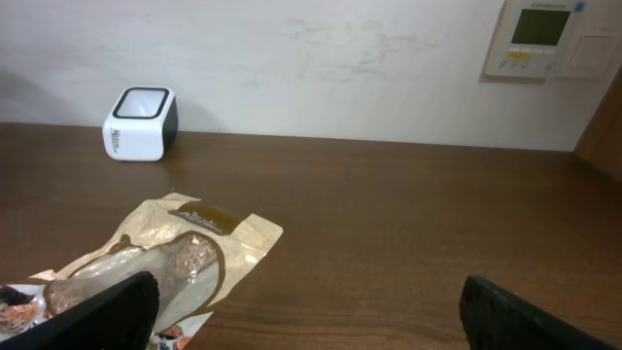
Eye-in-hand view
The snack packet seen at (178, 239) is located 250 mm from the end effector's fingertips.
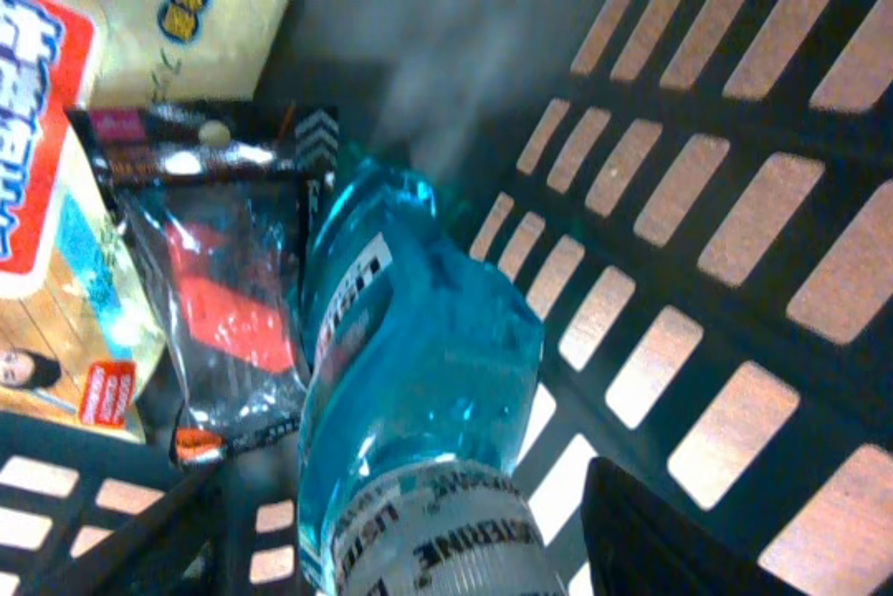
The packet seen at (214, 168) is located 126 mm from the end effector's fingertips.
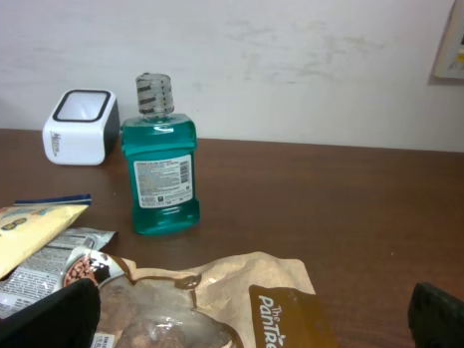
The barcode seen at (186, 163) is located 265 mm from the end effector's fingertips.
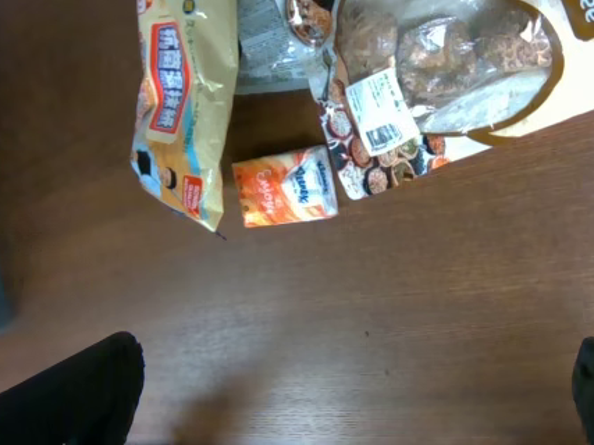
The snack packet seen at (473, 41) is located 219 mm from the end effector's fingertips.
